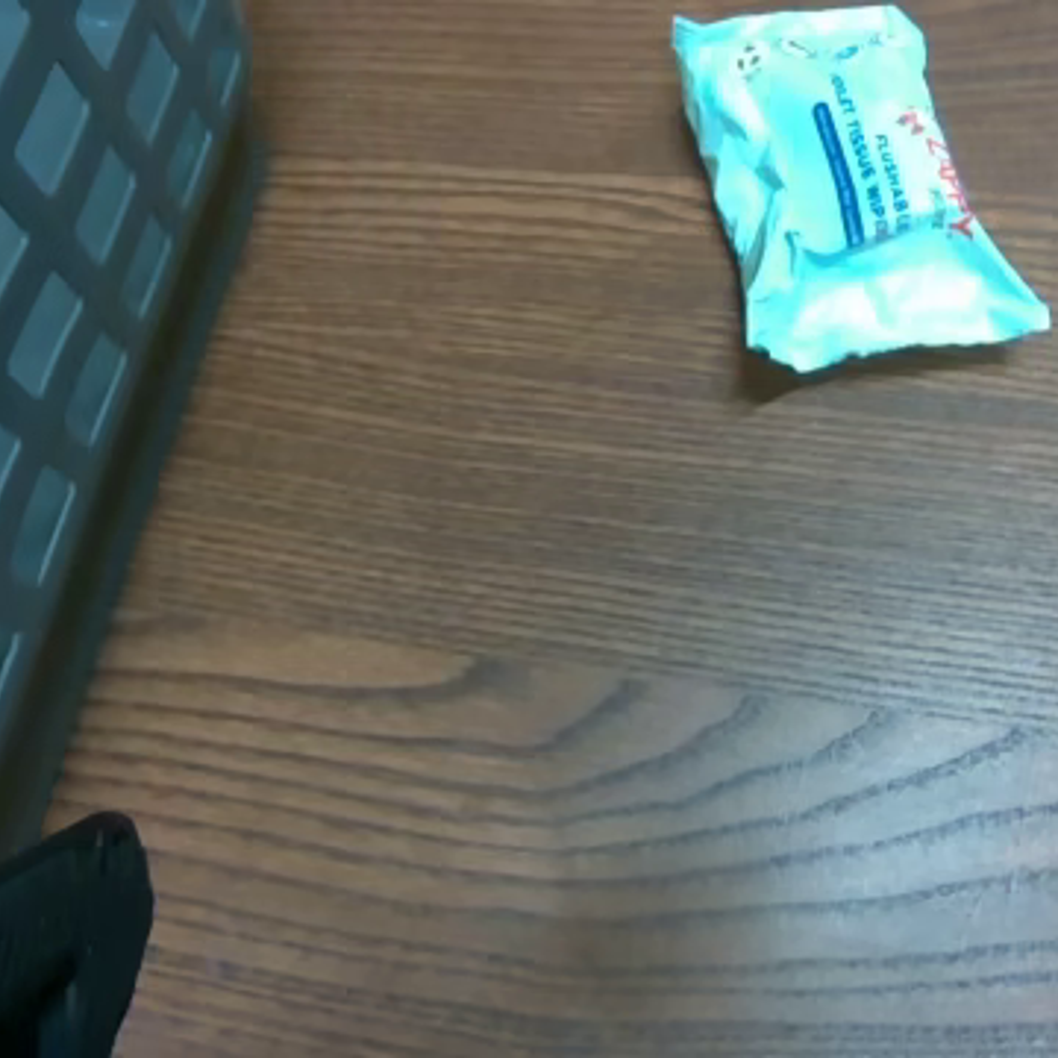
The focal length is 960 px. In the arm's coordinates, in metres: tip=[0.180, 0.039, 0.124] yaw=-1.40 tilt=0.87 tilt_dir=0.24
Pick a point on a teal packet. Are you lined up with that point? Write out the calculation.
Teal packet: at (880, 274)
Where the gripper would land, going straight down: (675, 913)
Error right in the picture: about 0.055 m
Error up in the picture: about 0.156 m
Picture right, in the arm's axes = (cos(yaw), sin(yaw)) = (cos(-1.40), sin(-1.40)) = (0.170, -0.985)
Picture up, in the arm's axes = (-sin(yaw), cos(yaw)) = (0.985, 0.170)
Move = error right * picture right + error up * picture up = 0.055 * (0.170, -0.985) + 0.156 * (0.985, 0.170) = (0.163, -0.028) m
Target = tip + move = (0.180, 0.039) + (0.163, -0.028) = (0.343, 0.011) m
Distance to move = sqrt(0.163^2 + (-0.028)^2) = 0.165 m
Lined up (within 0.02 m)? 0.165 >= 0.02, so no
